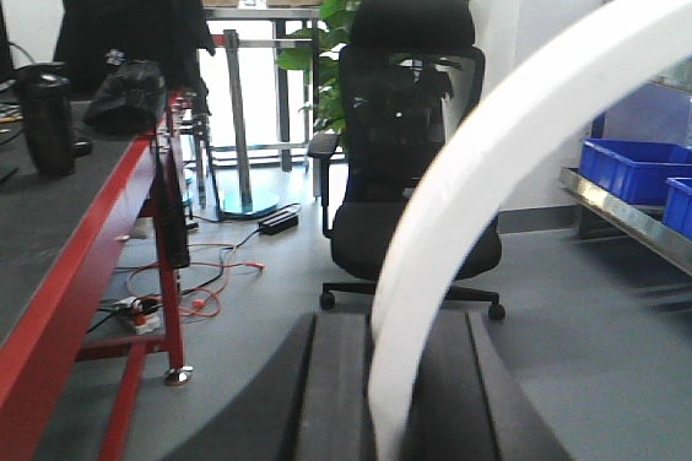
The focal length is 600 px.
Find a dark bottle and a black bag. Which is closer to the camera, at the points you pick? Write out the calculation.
Dark bottle: pixel (48, 121), depth ≈ 108.0 cm
Black bag: pixel (124, 97), depth ≈ 136.2 cm
Compare the depths: 108.0 < 136.2
Closer: dark bottle
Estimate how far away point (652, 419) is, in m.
1.603
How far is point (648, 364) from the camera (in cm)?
180.8
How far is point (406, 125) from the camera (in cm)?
193.4
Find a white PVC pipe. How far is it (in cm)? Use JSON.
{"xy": [578, 59], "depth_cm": 7.4}
